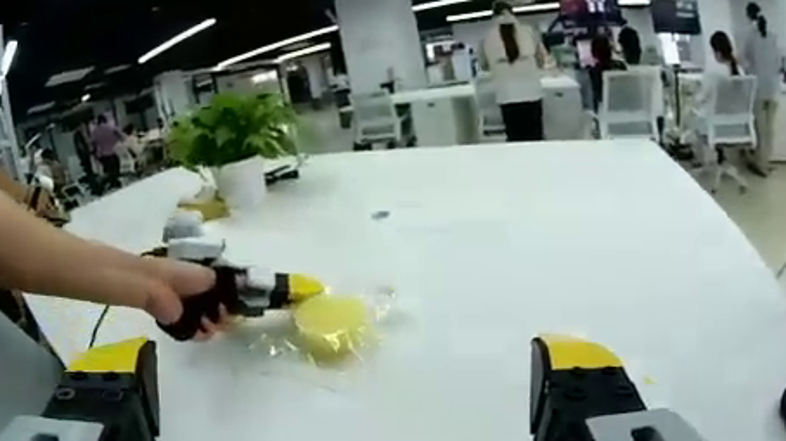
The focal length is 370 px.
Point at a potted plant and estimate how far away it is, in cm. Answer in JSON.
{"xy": [225, 137], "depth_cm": 86.8}
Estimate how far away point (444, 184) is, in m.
0.837
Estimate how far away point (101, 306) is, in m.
0.542
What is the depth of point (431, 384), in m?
0.297
